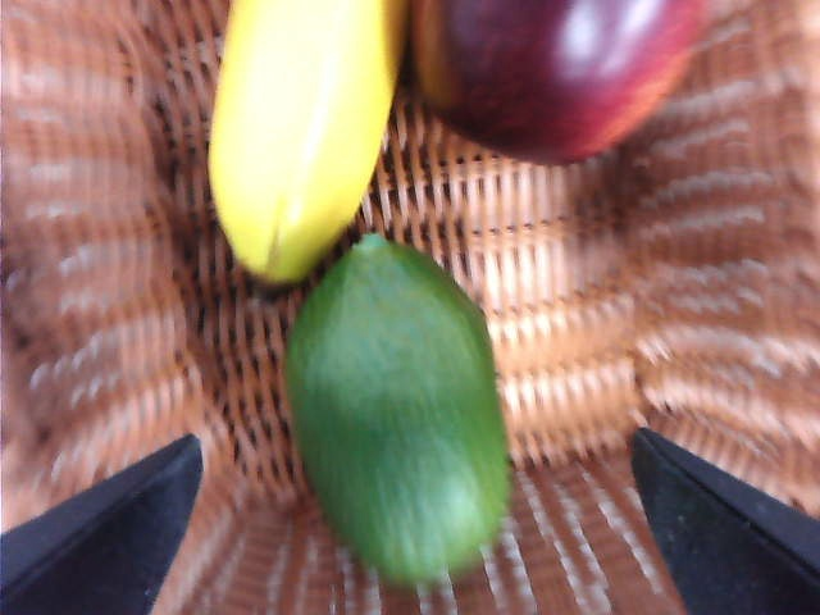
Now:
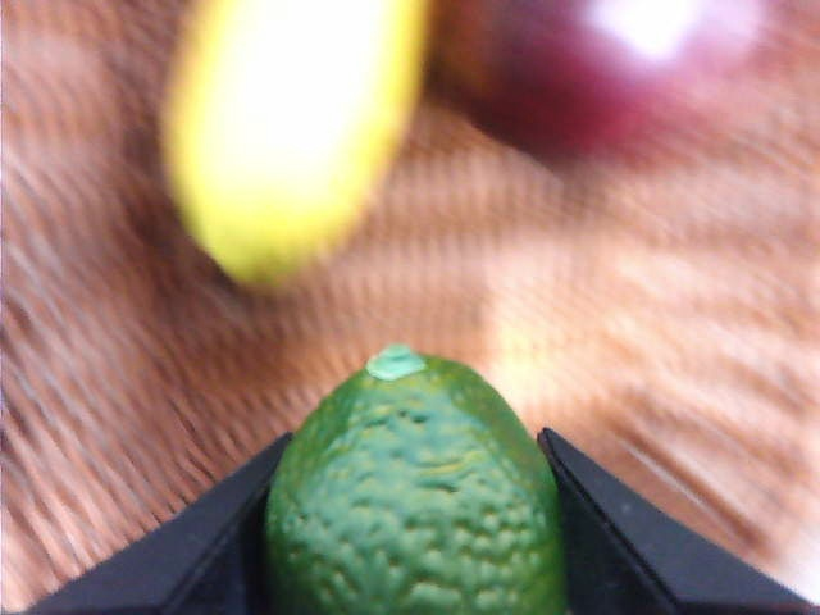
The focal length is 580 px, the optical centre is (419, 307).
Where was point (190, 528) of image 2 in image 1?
on the gripper
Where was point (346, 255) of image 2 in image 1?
hidden
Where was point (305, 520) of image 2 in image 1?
moved
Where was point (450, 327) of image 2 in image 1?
hidden
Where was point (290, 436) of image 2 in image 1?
on the gripper
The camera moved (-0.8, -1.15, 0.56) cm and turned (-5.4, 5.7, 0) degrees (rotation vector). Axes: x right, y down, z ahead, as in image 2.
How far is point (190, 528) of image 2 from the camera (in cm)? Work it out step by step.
In image 1: it moves with the camera, so can't triangulate
Estimated depth ≈ 8.5 cm
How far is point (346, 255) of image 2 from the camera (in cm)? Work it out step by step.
In image 1: hidden, so can't triangulate
Estimated depth ≈ 16.7 cm
